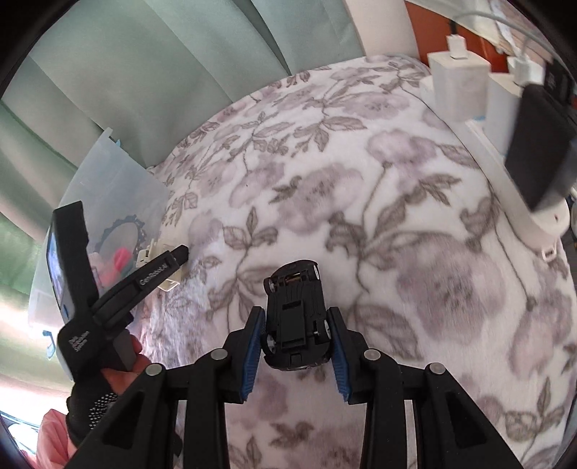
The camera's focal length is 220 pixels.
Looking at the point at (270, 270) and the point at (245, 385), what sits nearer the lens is the point at (245, 385).
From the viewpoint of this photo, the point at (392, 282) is 0.12 metres away.
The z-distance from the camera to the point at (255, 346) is 0.09 metres.
